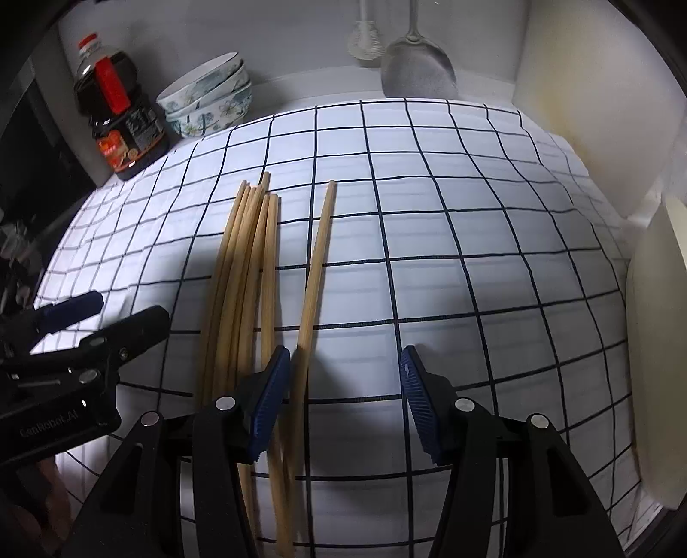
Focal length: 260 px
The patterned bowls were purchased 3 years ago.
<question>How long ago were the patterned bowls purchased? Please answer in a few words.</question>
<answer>3 years ago</answer>
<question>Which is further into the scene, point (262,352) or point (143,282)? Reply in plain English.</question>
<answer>Point (143,282) is farther.</answer>
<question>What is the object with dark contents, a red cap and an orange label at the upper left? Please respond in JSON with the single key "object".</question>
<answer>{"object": "bottle"}</answer>
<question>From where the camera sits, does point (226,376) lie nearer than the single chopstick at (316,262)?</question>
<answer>yes</answer>
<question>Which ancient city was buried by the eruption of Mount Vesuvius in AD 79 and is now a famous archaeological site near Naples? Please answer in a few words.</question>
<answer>Pompeii</answer>
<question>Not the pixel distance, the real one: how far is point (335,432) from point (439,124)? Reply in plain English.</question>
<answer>approx 27.7 centimetres</answer>
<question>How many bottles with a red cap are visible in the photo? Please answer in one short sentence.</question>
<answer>There is one bottle with a red cap.</answer>
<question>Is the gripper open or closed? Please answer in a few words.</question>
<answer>The gripper is open.</answer>
